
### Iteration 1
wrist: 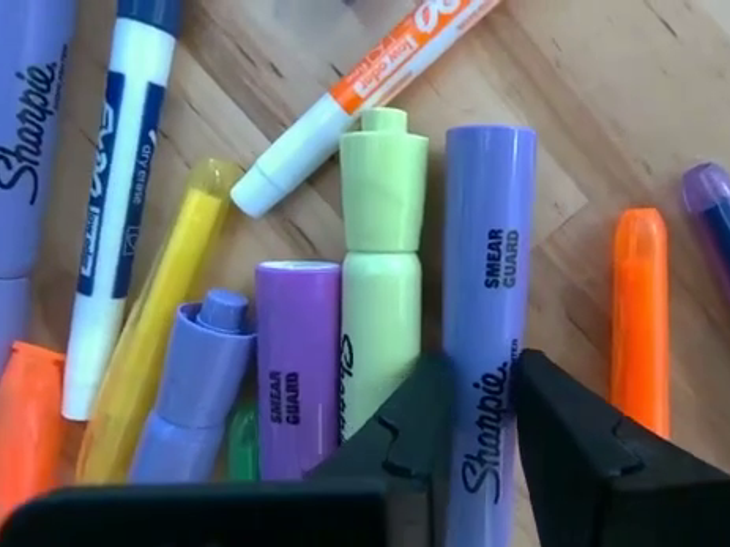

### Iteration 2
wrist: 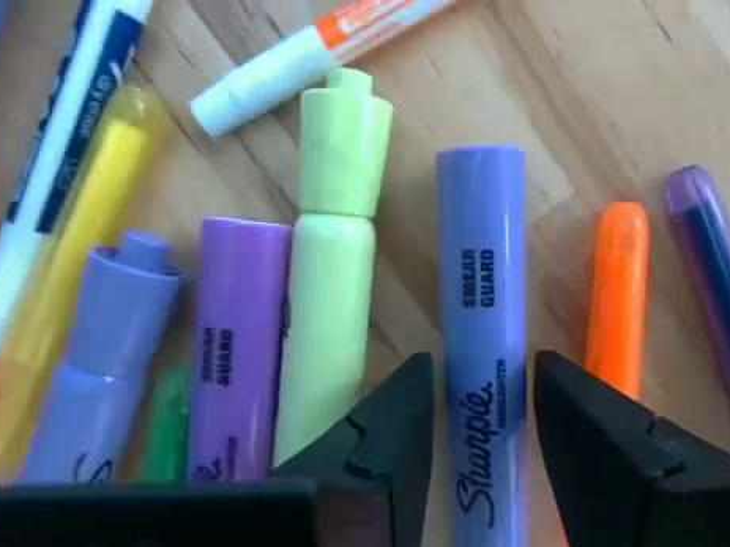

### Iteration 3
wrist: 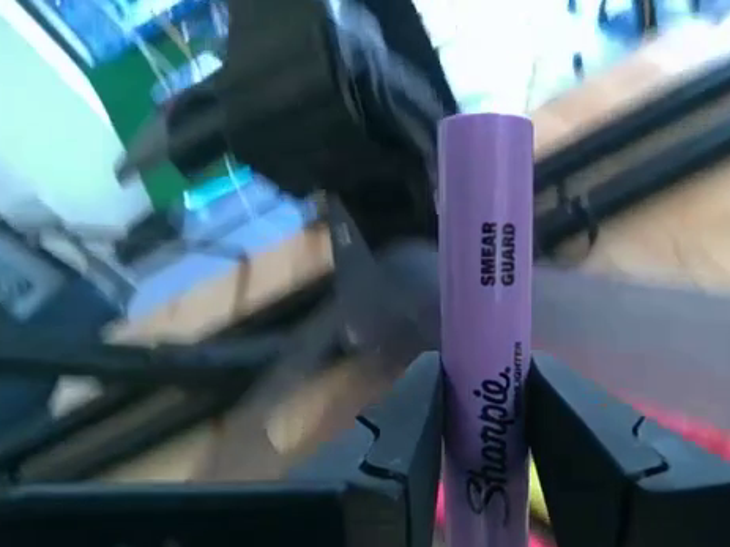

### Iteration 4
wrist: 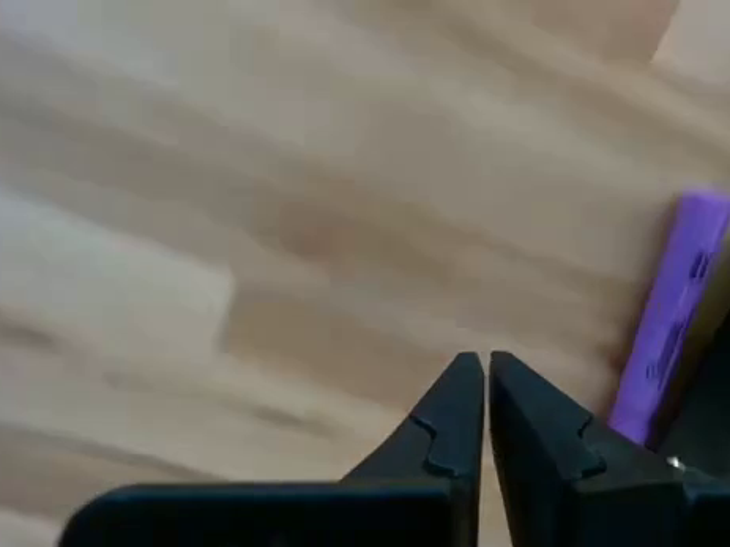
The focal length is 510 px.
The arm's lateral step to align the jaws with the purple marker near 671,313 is 8.2 cm right.
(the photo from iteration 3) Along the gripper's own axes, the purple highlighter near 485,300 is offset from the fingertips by 0.3 cm left, 2.2 cm up and 1.3 cm back.
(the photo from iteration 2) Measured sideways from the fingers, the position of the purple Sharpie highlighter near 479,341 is 0.3 cm left.
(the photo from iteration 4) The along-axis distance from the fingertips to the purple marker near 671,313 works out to 9.1 cm.
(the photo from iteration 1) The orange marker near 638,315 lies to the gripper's right.
